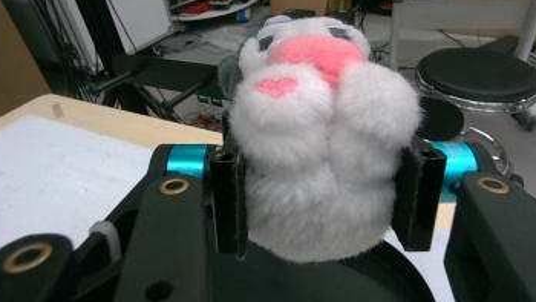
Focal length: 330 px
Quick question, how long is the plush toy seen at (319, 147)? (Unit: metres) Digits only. 0.07
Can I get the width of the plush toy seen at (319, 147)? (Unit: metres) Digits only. 0.04
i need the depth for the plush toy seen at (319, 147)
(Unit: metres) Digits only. 0.08
